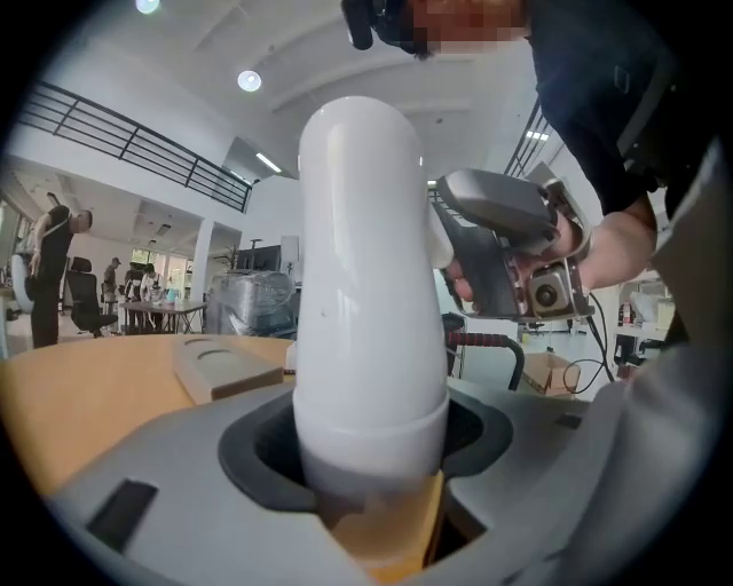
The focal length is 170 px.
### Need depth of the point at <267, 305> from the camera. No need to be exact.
141 cm.

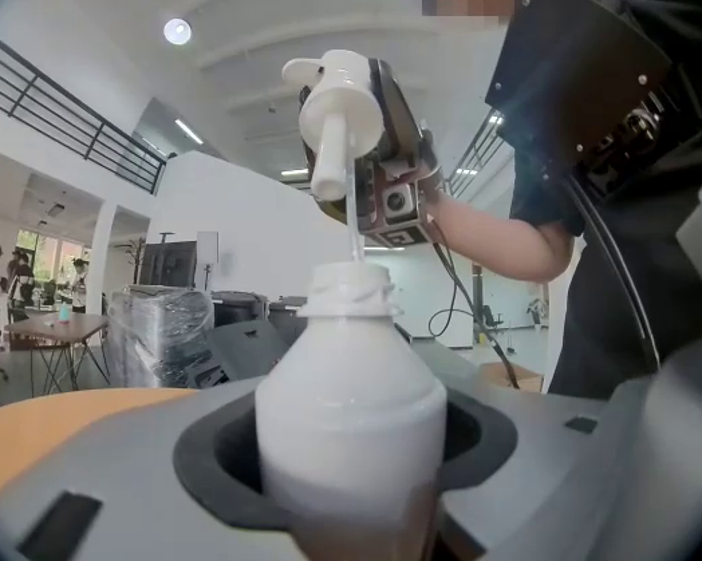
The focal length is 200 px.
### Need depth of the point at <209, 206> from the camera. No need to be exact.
331 cm.

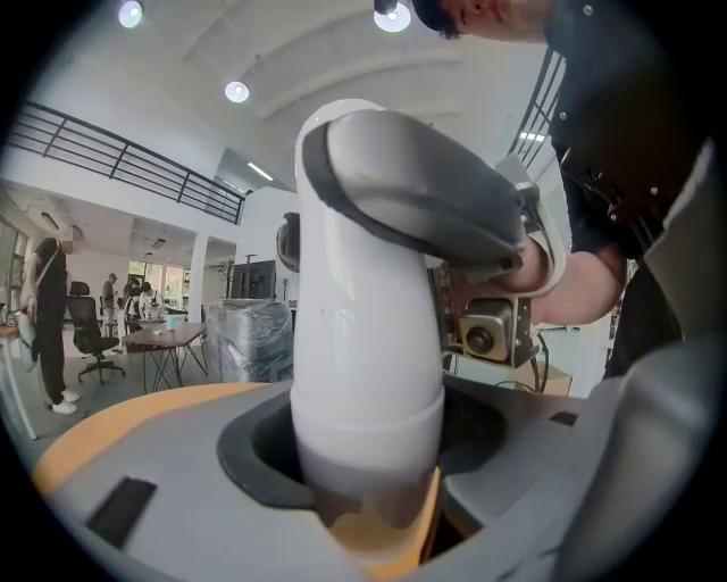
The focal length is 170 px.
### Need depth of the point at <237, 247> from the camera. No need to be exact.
441 cm.

